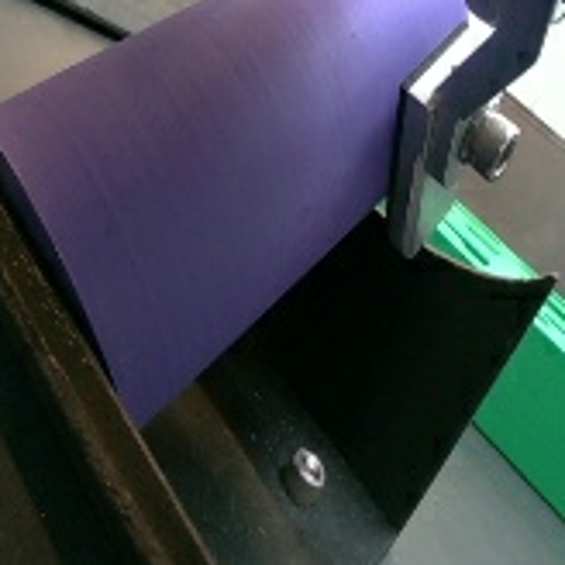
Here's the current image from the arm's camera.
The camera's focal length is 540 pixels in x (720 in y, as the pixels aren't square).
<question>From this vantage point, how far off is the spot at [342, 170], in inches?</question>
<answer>Somewhere near 4.3in.</answer>
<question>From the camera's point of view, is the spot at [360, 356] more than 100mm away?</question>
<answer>yes</answer>
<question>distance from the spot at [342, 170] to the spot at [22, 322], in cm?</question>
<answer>About 6.1cm apart.</answer>
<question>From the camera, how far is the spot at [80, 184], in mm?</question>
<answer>86mm or so.</answer>
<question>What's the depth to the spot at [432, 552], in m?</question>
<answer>Approximately 0.170m.</answer>
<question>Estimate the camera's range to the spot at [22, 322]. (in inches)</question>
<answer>Looks like 3.1in.</answer>
